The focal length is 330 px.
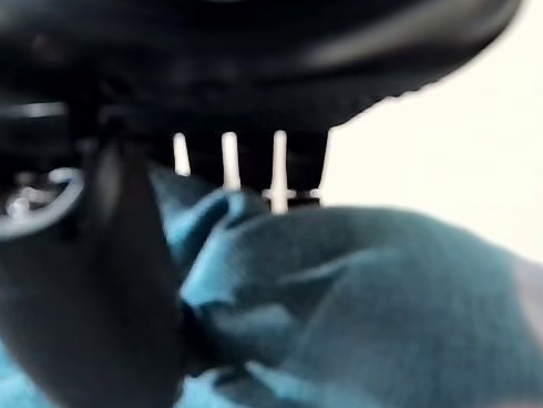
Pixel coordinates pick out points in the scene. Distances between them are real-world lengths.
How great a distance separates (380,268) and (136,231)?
7.2 centimetres

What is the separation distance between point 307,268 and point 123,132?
0.216ft

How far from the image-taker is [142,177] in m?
0.07

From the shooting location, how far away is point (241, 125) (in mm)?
75

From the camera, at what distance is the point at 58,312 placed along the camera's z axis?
65 millimetres

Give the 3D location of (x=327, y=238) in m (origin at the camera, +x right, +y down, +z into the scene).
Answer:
(0.018, 0.011, 0.107)

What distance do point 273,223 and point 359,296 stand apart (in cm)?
3.4

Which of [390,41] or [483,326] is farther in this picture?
[483,326]

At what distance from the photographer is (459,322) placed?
0.10 meters

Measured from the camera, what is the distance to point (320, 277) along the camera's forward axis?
4.07 inches

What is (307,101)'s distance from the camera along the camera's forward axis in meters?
0.07

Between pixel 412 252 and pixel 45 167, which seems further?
pixel 412 252

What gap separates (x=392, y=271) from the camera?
10.5cm

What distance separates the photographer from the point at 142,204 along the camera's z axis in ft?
0.24

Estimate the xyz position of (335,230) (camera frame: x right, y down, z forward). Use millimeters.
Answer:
(20, 8, 108)

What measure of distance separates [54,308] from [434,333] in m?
0.10

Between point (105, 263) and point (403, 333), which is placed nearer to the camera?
point (105, 263)

